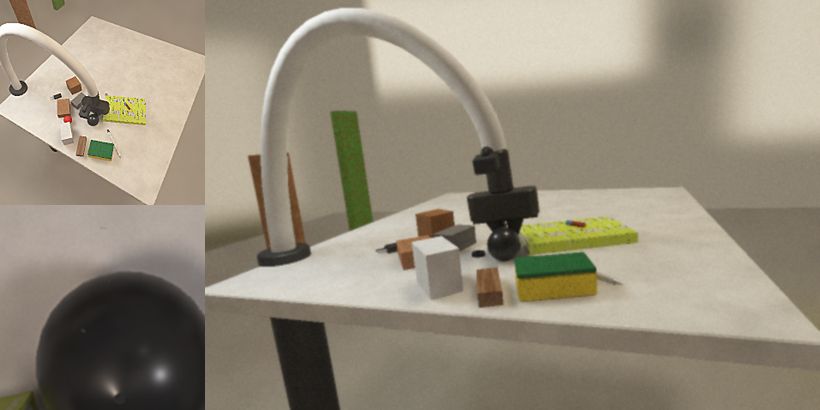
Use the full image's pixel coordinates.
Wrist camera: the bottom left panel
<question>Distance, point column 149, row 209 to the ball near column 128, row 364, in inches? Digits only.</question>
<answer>2.7</answer>
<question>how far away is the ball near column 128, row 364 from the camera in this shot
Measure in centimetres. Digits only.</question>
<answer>10.4</answer>
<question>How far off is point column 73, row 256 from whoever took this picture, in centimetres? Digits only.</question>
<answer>15.6</answer>
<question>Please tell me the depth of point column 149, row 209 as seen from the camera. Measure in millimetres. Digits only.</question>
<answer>149</answer>
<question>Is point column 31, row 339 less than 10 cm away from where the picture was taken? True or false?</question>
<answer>false</answer>
